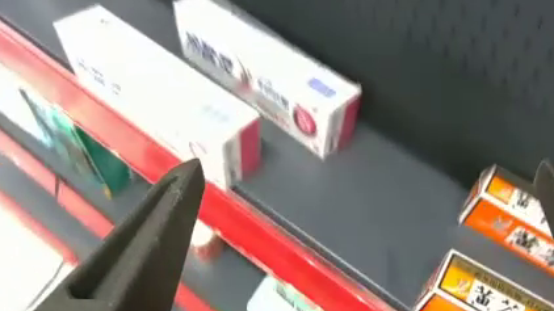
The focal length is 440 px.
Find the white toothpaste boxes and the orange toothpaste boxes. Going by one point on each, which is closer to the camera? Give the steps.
White toothpaste boxes: at (200, 78), depth ≈ 34.5 cm
Orange toothpaste boxes: at (511, 310), depth ≈ 27.0 cm
Comparison: 27.0 < 34.5
Answer: orange toothpaste boxes
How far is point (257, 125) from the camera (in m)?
0.330
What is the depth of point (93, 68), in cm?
37.8
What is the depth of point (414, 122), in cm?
43.2
